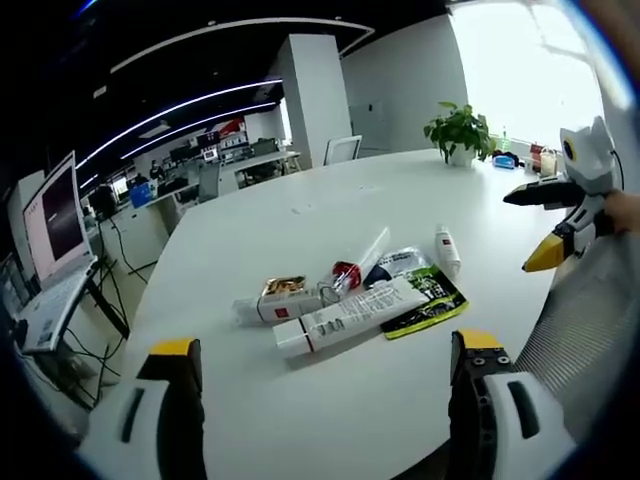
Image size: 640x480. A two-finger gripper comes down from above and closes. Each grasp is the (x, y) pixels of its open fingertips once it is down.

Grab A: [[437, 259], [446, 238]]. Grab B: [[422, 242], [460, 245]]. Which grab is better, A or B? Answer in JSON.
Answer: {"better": "B", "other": "too_narrow"}

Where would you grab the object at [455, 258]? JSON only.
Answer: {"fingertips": [[423, 247], [461, 249]]}

